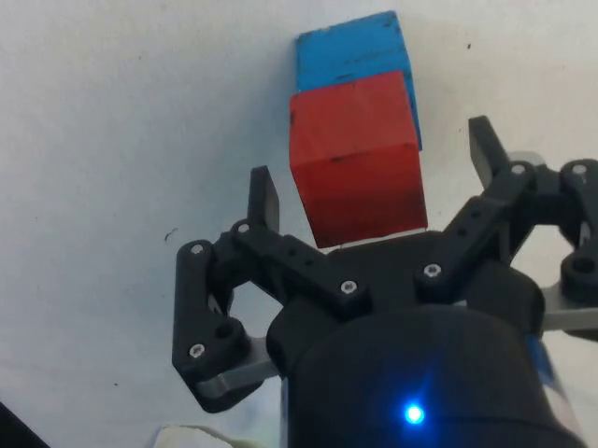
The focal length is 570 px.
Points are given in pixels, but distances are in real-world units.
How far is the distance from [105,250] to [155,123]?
0.118 m

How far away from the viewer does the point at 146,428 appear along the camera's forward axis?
58.7 cm

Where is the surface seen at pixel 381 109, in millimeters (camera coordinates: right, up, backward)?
(30, 46, -208)

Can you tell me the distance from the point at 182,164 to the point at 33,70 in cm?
9.1

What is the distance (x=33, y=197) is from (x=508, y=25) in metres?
0.291

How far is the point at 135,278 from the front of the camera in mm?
416

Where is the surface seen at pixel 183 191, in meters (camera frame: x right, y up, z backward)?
(-0.073, 0.026, -0.356)

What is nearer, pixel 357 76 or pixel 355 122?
pixel 355 122

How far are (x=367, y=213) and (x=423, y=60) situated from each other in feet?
0.384

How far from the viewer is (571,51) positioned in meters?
0.291

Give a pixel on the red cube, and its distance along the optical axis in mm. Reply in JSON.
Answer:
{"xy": [355, 160], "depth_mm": 199}

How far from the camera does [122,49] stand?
0.287 meters

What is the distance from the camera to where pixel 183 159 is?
337 millimetres

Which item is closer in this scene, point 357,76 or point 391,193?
point 391,193

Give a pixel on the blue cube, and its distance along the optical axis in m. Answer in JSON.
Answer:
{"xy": [353, 52], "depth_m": 0.255}

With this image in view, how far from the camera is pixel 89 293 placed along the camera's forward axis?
42.7 centimetres

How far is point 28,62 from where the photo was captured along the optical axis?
292 millimetres

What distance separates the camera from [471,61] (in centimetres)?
29.4

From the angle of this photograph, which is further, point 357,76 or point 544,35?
point 544,35
